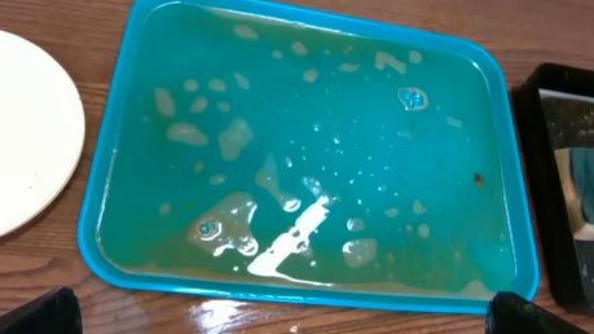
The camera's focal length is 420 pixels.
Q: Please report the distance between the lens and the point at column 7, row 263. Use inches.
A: roughly 12.3 inches
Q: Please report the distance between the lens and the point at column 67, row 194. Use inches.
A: roughly 13.4 inches
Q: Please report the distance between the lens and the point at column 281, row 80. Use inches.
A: roughly 16.7 inches
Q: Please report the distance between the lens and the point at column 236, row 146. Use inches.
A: roughly 15.3 inches
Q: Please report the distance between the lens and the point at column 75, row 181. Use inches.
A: roughly 13.6 inches
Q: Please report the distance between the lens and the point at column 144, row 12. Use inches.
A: roughly 16.1 inches
